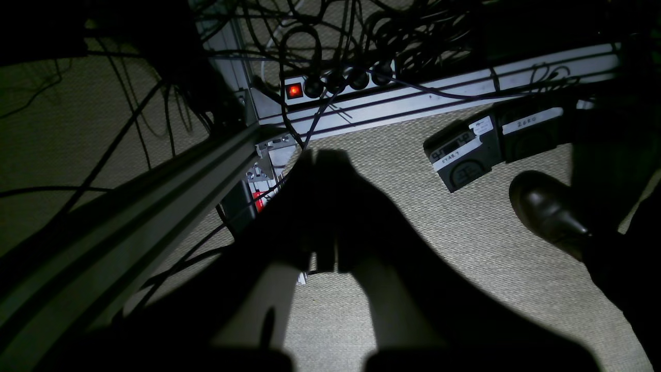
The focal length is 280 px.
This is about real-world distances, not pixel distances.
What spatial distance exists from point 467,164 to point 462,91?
0.165 metres

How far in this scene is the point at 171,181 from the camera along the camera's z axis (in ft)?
0.931

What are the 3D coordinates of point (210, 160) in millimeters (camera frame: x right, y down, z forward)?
(-153, -33, 360)

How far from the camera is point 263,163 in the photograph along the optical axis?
576mm

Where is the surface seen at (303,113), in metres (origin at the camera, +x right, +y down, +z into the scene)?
(-0.053, -0.142, 0.556)

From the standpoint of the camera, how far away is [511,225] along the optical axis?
74.7cm

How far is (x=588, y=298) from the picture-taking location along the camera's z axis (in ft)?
2.704

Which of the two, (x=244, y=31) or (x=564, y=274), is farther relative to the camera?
(x=564, y=274)

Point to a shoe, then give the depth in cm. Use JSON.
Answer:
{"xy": [548, 210], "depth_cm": 61.6}

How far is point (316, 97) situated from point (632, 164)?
63.4 cm

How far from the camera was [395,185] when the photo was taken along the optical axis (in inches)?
28.89

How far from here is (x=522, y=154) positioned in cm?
57.8

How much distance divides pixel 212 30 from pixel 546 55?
0.584 metres

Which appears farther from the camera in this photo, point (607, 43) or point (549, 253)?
point (549, 253)

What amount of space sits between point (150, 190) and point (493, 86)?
53.4cm

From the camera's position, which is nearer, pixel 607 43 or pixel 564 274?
pixel 607 43

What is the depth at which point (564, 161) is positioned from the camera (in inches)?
25.50

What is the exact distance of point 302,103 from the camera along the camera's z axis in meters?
0.553
